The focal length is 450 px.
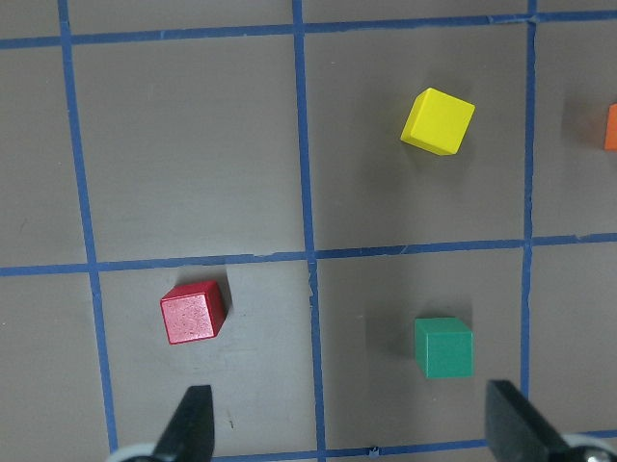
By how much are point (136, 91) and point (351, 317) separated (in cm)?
33.7

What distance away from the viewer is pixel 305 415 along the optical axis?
52.2 centimetres

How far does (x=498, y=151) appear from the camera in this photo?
1.592 ft

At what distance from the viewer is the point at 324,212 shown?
0.490 m

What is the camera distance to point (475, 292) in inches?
19.92

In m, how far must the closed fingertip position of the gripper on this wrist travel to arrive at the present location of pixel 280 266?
0.341

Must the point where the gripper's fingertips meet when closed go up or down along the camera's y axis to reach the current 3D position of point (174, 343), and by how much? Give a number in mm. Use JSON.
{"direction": "down", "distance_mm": 55}

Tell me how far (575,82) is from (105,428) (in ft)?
2.140

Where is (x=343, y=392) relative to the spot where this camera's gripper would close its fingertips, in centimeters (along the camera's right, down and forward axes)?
(2.5, 12.8, 35.9)

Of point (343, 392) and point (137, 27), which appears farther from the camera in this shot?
point (343, 392)

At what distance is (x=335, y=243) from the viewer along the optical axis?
0.495 meters

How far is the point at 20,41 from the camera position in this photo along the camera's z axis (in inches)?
18.08

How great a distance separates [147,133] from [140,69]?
0.065 meters

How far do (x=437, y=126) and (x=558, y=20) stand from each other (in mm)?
187

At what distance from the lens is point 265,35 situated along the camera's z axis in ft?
1.522

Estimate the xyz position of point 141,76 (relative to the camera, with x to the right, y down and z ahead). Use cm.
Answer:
(-17.7, -16.4, 46.7)

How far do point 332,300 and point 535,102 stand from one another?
0.308 m

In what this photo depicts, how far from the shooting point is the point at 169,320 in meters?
0.451

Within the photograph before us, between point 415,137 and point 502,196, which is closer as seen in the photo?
point 415,137

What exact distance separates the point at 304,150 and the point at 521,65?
24.7 cm

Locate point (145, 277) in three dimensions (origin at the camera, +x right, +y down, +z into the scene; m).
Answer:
(-0.184, 0.050, 0.496)

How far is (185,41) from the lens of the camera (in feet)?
1.519

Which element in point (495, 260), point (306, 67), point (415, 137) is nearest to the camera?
point (415, 137)

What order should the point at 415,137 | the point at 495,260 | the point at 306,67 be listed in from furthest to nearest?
the point at 495,260
the point at 306,67
the point at 415,137

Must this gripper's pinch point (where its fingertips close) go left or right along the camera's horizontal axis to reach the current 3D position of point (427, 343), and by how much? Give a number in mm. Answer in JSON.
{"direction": "right", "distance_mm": 108}

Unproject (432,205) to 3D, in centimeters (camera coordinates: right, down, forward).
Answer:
(13.3, -3.0, 49.2)

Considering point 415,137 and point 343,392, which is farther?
point 343,392
